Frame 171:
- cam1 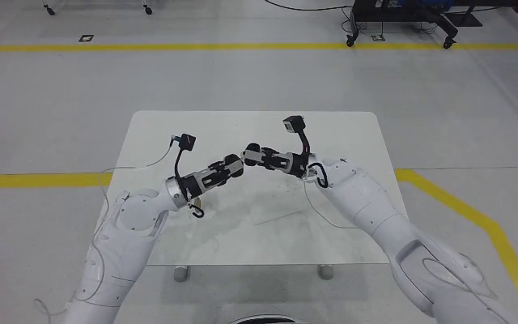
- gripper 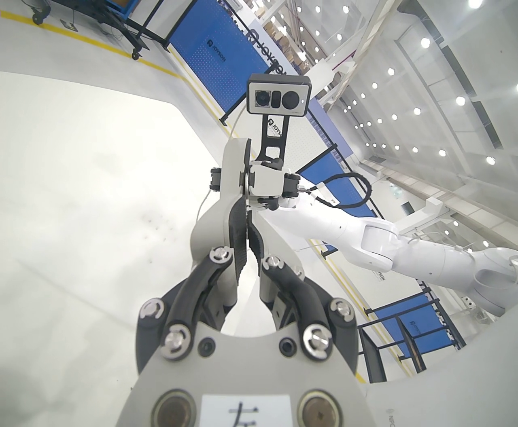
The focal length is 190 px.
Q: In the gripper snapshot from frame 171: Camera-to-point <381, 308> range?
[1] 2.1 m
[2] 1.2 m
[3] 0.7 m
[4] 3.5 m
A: 4
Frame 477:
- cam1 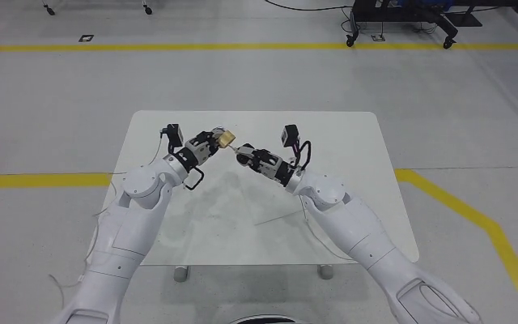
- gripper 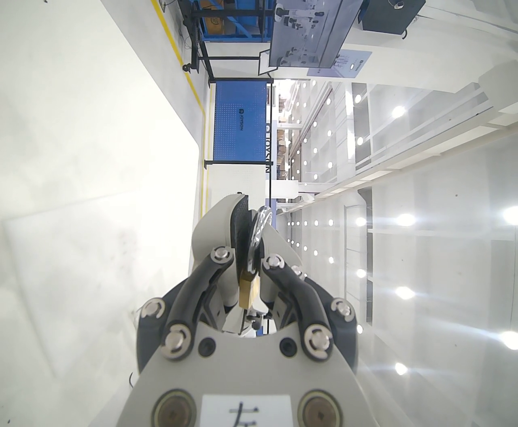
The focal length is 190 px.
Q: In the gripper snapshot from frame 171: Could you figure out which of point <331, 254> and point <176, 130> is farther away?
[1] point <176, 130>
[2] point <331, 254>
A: 2
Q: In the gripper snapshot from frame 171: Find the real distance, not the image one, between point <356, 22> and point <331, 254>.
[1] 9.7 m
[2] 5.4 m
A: 2
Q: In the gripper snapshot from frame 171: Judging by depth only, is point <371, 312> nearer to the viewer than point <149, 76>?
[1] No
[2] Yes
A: 1
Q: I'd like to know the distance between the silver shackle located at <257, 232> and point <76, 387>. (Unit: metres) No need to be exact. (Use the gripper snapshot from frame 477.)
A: 0.3 m
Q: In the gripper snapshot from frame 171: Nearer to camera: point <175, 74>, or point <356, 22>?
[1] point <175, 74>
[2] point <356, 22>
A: 1
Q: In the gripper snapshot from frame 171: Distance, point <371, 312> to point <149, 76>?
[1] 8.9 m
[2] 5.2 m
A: 2
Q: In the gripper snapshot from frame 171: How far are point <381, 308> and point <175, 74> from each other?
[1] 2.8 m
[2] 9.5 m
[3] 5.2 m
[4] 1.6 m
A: 3
